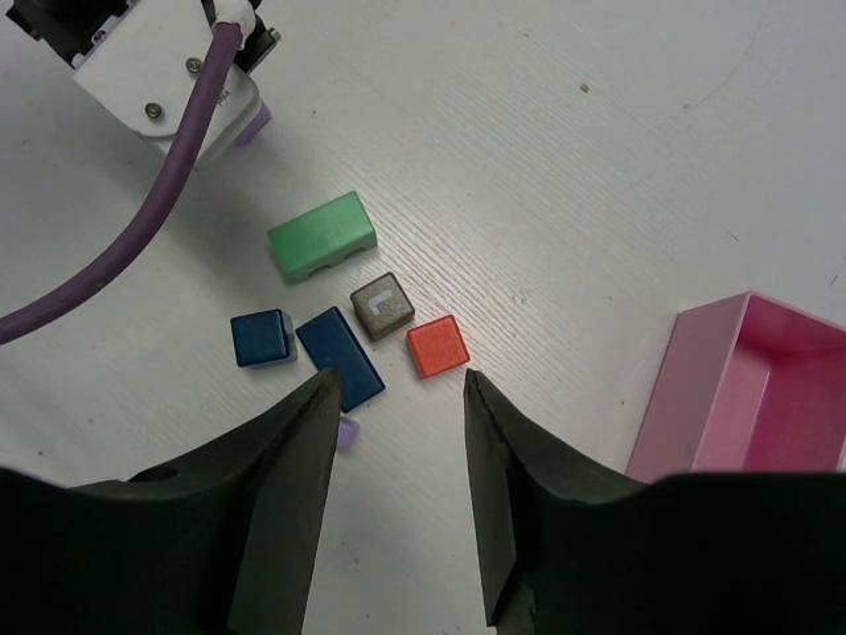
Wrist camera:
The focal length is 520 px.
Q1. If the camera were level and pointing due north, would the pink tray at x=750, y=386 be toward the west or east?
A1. East

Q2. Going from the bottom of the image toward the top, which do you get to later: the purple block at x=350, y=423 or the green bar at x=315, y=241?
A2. The green bar

